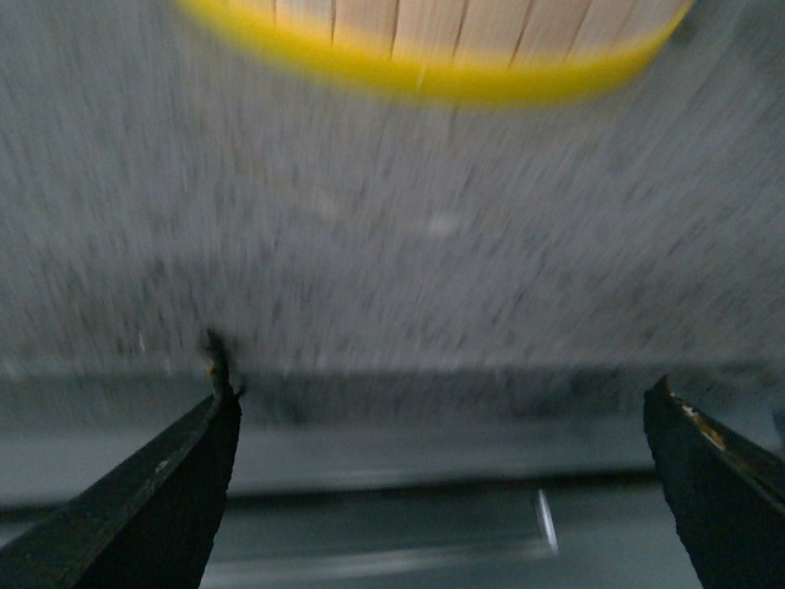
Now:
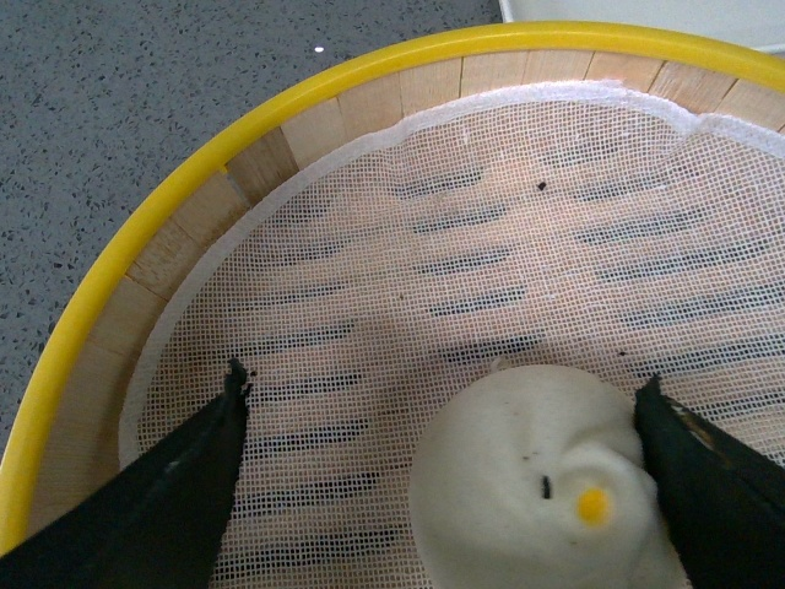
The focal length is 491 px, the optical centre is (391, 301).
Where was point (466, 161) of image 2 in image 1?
out of view
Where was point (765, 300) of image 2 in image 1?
out of view
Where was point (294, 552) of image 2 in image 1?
out of view
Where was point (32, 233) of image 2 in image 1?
out of view
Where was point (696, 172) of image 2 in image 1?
out of view
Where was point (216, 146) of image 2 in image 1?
out of view
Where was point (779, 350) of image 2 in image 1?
out of view
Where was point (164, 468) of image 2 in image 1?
on the gripper
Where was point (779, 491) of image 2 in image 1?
on the gripper
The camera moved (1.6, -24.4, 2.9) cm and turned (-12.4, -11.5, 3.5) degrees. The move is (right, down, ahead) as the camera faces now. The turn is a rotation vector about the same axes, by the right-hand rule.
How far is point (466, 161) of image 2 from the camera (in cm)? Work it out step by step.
In image 1: out of view, so can't triangulate
Depth by eye ≈ 14.6 cm
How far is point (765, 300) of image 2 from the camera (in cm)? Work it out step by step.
In image 1: out of view, so can't triangulate
Depth by eye ≈ 12.9 cm
